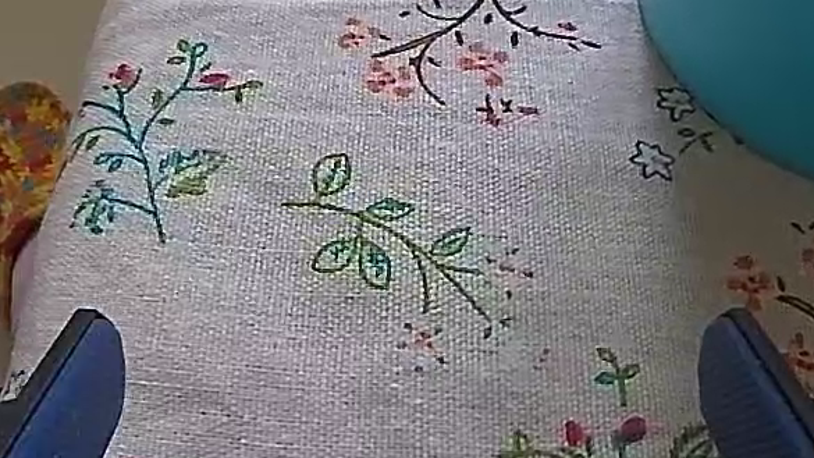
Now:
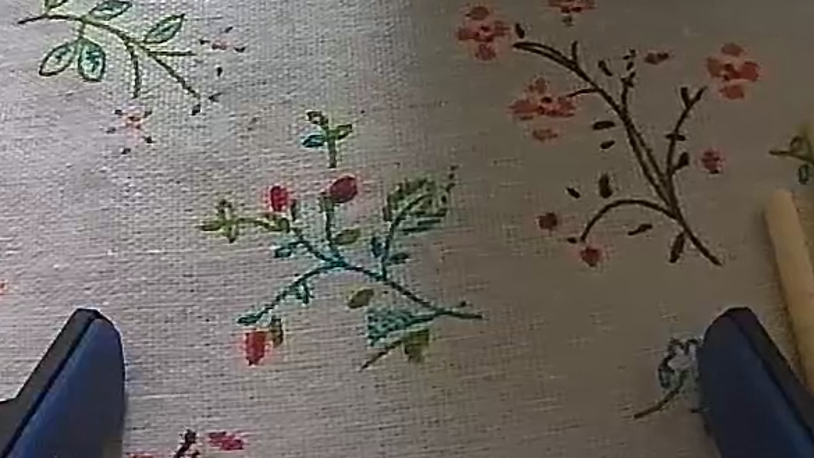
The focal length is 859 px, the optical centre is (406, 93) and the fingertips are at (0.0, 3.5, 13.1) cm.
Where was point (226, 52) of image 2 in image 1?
[514, 275]
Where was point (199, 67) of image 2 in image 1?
[488, 288]
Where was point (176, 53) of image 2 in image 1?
[464, 270]
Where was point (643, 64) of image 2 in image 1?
out of view
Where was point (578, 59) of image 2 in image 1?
out of view
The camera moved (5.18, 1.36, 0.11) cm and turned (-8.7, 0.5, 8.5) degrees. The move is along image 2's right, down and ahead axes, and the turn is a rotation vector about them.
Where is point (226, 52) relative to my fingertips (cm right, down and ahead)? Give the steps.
Same point in image 1: (514, 275)
Lens distortion: small
With the camera's turn undone = (514, 275) rotated by (8.7, -0.5, -8.5) degrees = (520, 125)
Shift in x = 520 - 226 = 294 px
Pixels from centre = 520 - 406 = 114 px
Depth = (focal length * move right - pixels from centre * move ahead) / shift = (859 * 5.18 - 114 * 0.11) / 294 = (4449.62 - 12.54) / 294 = 4437.08 / 294 = 15.1 cm
Right of the camera = (x - centre x) * depth / focal length = (226 - 406) * 15.1 / 859 = -3.2 cm
Down from the camera = (y - centre y) * depth / focal length = (52 - 93) * 15.1 / 859 = -0.7 cm
From the fingertips = (right, down, depth) - fingertips = (-3.2, -0.7, 15.1) - (0.0, 3.5, 13.1) = (-3.2, -4.2, 2.0) cm
Would closing now pinch that exact spot? no
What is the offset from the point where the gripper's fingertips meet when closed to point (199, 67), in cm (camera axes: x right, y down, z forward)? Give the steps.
Same point in image 1: (488, 288)
Lens distortion: small
With the camera's turn undone = (488, 288) rotated by (8.7, -0.5, -8.5) degrees = (497, 141)
Shift in x = 497 - 199 = 298 px
Pixels from centre = 497 - 406 = 91 px
Depth = (focal length * move right - pixels from centre * move ahead) / shift = (859 * 5.18 - 91 * 0.11) / 298 = (4449.62 - 10.01) / 298 = 4439.61 / 298 = 14.9 cm
Right of the camera = (x - centre x) * depth / focal length = (199 - 406) * 14.9 / 859 = -3.6 cm
Down from the camera = (y - centre y) * depth / focal length = (67 - 93) * 14.9 / 859 = -0.5 cm
From the fingertips = (right, down, depth) - fingertips = (-3.6, -0.5, 14.9) - (0.0, 3.5, 13.1) = (-3.6, -4.0, 1.8) cm
Would closing now pinch that exact spot? no
